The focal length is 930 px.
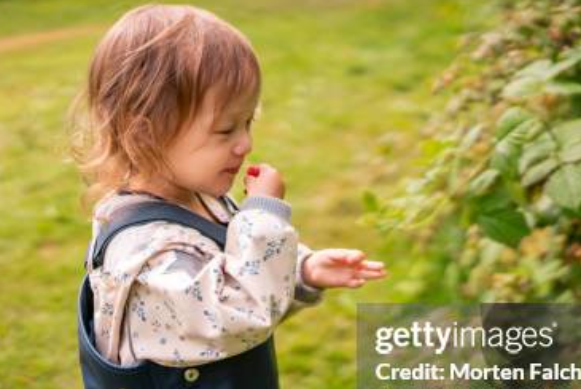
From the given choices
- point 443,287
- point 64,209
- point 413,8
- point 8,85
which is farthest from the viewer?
point 413,8

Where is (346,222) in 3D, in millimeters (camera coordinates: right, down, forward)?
(273, 137, 4577)

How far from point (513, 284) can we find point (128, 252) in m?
1.36

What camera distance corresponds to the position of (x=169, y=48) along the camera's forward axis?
5.35 ft

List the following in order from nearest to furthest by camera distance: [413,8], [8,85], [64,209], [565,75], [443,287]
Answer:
[565,75], [443,287], [64,209], [8,85], [413,8]

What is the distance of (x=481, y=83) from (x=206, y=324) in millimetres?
1418

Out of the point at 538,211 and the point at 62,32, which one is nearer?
the point at 538,211

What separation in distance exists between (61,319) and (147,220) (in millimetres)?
2436

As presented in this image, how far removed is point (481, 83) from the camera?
2640 millimetres

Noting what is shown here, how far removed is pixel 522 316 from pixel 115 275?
1.23 meters

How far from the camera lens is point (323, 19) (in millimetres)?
9906

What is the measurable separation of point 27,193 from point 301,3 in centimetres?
635

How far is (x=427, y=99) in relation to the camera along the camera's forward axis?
580cm

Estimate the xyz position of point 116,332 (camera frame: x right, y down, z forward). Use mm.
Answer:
(-299, 237, 1593)

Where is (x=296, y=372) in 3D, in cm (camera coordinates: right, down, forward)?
(2, 65, 340)

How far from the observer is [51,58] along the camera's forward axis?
9.00 meters

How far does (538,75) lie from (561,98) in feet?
1.23

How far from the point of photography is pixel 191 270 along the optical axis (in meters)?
1.56

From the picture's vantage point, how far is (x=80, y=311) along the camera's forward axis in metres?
1.71

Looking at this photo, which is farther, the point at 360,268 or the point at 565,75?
the point at 565,75

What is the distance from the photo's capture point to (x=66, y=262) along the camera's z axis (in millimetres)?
4446

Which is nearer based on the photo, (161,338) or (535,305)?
(161,338)

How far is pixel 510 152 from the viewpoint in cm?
200
